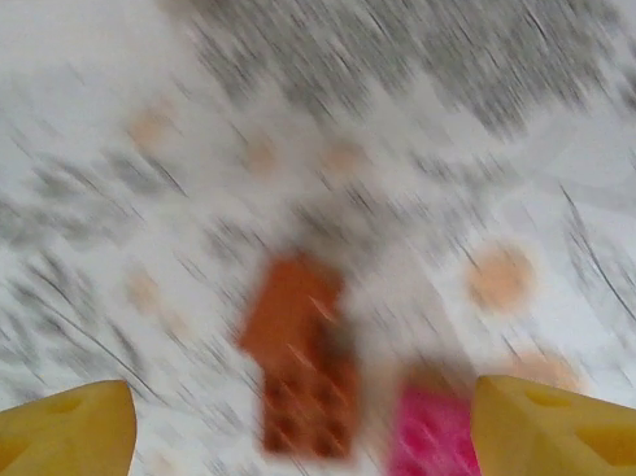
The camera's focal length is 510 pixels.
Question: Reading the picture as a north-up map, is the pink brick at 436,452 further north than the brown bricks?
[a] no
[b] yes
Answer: [a]

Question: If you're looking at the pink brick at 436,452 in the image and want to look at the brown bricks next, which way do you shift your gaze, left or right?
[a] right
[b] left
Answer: [b]

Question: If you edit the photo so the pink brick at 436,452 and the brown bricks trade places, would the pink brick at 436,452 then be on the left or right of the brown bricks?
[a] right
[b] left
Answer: [b]

